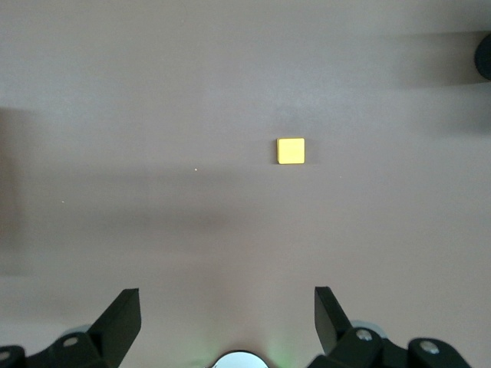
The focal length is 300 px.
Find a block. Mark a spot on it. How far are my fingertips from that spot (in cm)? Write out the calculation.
Where the fingertips would meet: at (227, 293), depth ≈ 16.4 cm
Block: at (291, 151), depth ≈ 58.4 cm
Forward = object depth - fingertip depth = 58.4 - 16.4 = 42.0 cm
Right of the fingertips ≈ 9.8 cm
Down from the fingertips ≈ -12.6 cm
Straight-line distance = sqrt(forward^2 + right^2 + down^2) = sqrt(42.0^2 + 9.8^2 + (-12.6)^2) = 44.9 cm
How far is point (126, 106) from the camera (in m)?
0.63
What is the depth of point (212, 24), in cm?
58.8
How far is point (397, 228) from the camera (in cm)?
65.2
